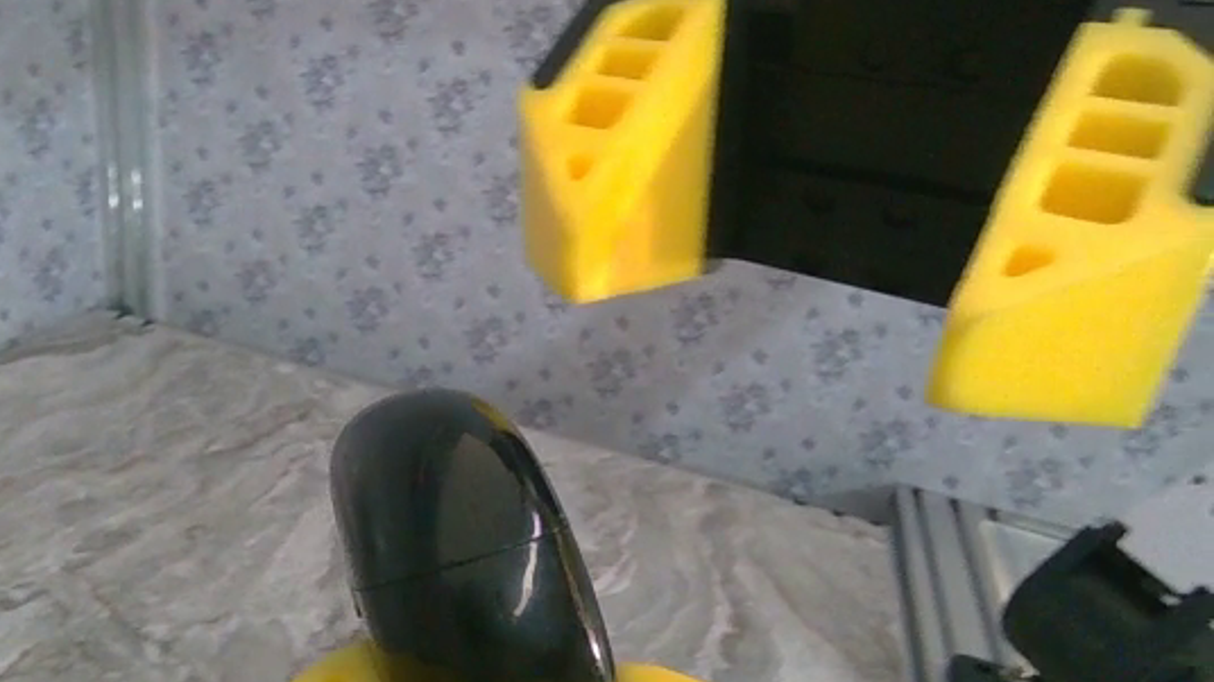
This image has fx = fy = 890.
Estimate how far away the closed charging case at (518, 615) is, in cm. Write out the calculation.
Real span ≈ 1.9 cm
Edge pixels: (384, 659), (593, 591)
Apparent span = √((593 − 384)² + (659 − 591)²) = 220 px
Depth = focal length × real span / apparent span = 890 × 1.9 / 220 = 7.7 cm
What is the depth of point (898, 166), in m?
0.178
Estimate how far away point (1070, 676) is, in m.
0.385
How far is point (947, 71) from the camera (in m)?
0.163
